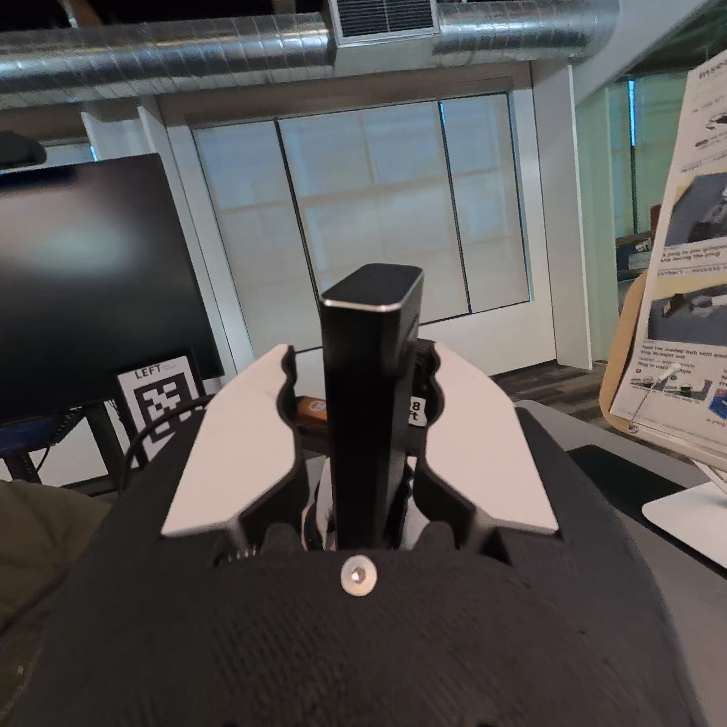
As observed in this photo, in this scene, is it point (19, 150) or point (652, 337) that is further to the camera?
point (19, 150)

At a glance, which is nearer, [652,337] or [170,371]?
[652,337]

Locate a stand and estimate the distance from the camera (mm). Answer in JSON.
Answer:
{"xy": [693, 513], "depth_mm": 414}

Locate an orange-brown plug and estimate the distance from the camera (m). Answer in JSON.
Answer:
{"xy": [311, 407], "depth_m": 0.284}

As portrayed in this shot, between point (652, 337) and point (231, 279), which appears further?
point (231, 279)

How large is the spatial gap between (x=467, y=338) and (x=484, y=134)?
6.586 ft

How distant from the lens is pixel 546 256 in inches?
126.65

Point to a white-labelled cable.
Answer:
(417, 409)

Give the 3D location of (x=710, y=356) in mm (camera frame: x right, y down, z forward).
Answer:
(390, -8, 343)

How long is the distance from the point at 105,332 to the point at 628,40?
12.729 feet

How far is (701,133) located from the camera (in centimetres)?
36.0

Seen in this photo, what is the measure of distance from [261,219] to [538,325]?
3030 millimetres

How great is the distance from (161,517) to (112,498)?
3062 mm

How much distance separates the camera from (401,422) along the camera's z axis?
124 mm

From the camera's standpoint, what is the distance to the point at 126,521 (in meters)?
0.062

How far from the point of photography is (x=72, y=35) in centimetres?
173.9

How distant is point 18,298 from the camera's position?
4.048ft

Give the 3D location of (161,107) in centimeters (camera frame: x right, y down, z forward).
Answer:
(-160.5, -203.2, 241.9)

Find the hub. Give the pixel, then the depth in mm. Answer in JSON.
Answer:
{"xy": [362, 393], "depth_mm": 102}

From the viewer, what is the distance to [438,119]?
2.921m

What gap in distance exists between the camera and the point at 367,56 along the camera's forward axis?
2007mm

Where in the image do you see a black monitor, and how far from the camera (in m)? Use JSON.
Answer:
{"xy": [90, 275], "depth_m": 1.266}
